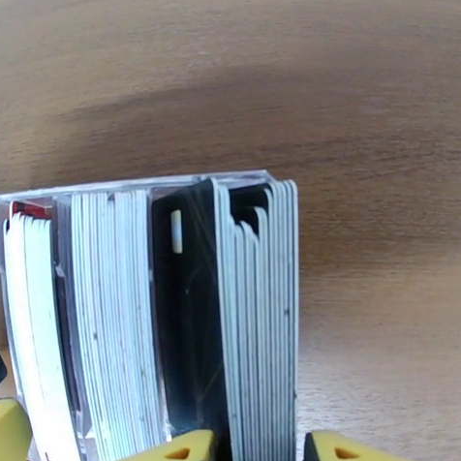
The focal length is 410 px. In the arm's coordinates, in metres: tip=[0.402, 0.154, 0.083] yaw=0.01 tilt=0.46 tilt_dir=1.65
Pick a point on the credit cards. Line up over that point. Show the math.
Credit cards: pixel (259, 328)
Where the gripper would land: (285, 435)
Gap right in the image ≈ -0.007 m
Gap up in the image ≈ 0.028 m
Image right, in the arm's axes = (cos(yaw), sin(yaw)) = (cos(0.01), sin(0.01)) = (1.000, 0.010)
Image up, in the arm's axes = (-sin(yaw), cos(yaw)) = (-0.010, 1.000)
Move = gap right · image right + gap up · image up = -0.007 · (1.000, 0.010) + 0.028 · (-0.010, 1.000) = (-0.007, 0.028) m
New position = tip + move = (0.402, 0.154) + (-0.007, 0.028) = (0.395, 0.182) m
Length of the move = √((-0.007)² + 0.028²) = 0.029 m
Already lined up (within 0.02 m)? 0.029 ≥ 0.02, so no
